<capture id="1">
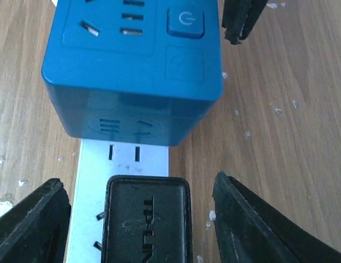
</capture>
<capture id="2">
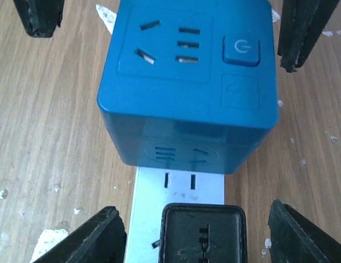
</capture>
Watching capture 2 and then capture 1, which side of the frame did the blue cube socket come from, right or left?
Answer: right
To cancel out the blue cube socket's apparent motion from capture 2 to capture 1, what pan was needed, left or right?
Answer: left
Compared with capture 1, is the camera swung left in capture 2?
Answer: yes
